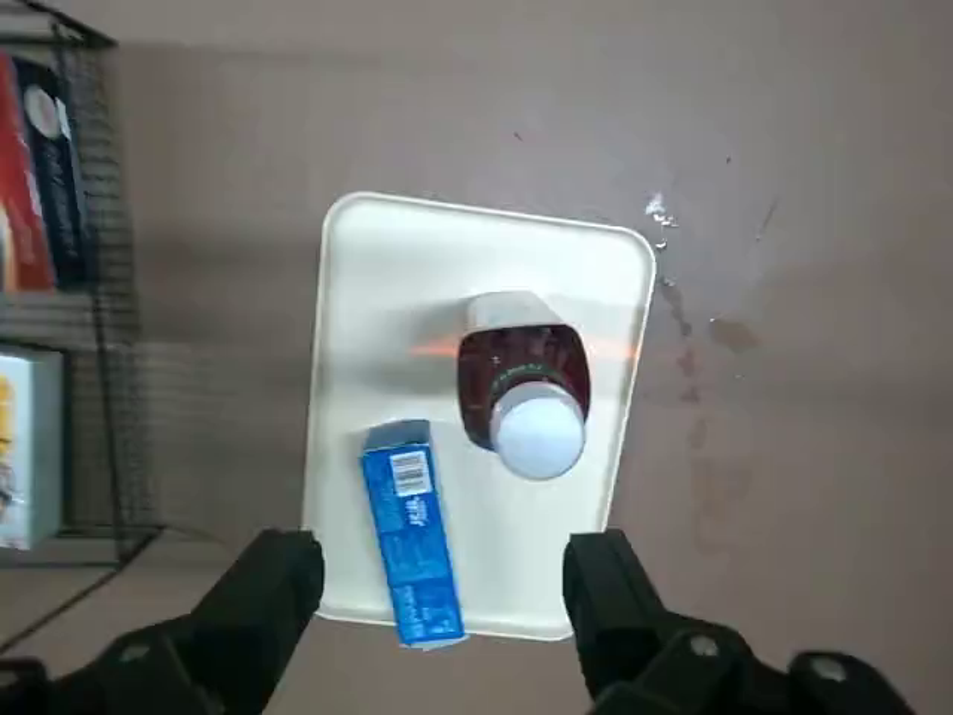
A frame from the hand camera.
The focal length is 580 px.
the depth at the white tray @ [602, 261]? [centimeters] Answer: 46.6 cm
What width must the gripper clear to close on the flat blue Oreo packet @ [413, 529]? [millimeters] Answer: 54 mm
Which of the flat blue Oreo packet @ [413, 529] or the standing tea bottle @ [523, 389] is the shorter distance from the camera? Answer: the standing tea bottle
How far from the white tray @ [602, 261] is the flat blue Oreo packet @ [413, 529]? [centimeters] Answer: 26.1 cm
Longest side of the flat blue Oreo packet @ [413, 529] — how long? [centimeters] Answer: 18.6 cm
